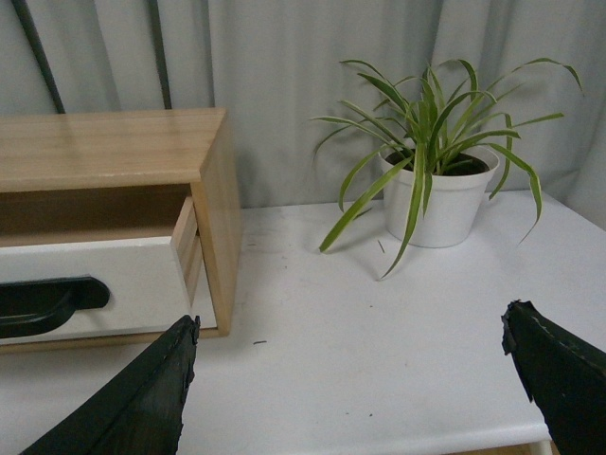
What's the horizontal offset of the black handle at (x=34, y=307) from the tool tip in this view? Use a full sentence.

I need to move sideways to line up with the black handle at (x=34, y=307), and the move is 0.189 m to the left.

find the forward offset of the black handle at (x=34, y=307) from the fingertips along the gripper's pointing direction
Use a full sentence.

Along the tool axis, the black handle at (x=34, y=307) sits beyond the tool tip by 0.115 m.

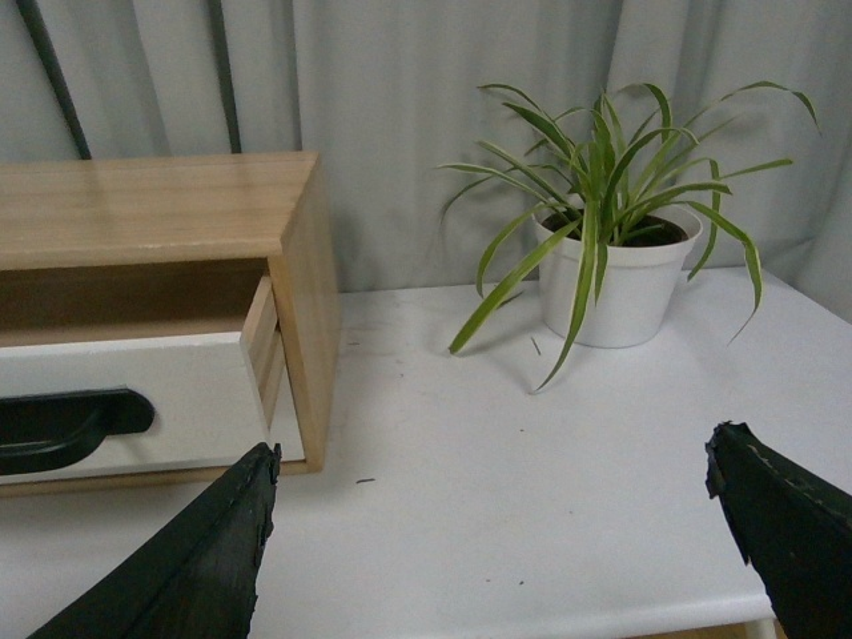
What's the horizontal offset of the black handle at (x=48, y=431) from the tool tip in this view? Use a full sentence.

I need to move sideways to line up with the black handle at (x=48, y=431), and the move is 0.189 m to the left.

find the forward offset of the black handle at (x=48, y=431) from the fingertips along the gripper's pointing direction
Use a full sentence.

Along the tool axis, the black handle at (x=48, y=431) sits beyond the tool tip by 0.115 m.

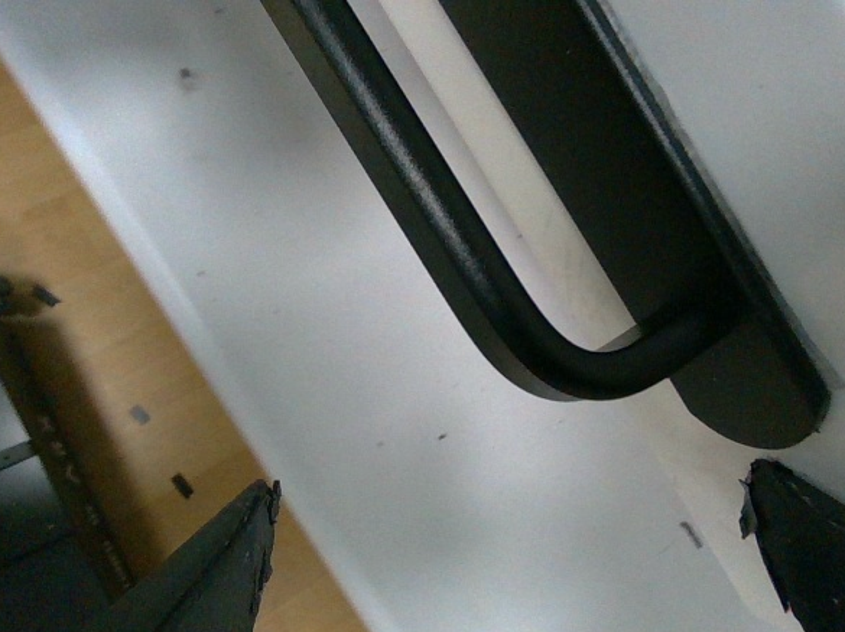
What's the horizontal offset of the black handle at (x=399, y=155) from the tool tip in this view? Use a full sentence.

I need to move sideways to line up with the black handle at (x=399, y=155), and the move is 0.013 m to the left.

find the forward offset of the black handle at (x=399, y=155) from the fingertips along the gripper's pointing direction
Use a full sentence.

Along the tool axis, the black handle at (x=399, y=155) sits beyond the tool tip by 0.005 m.

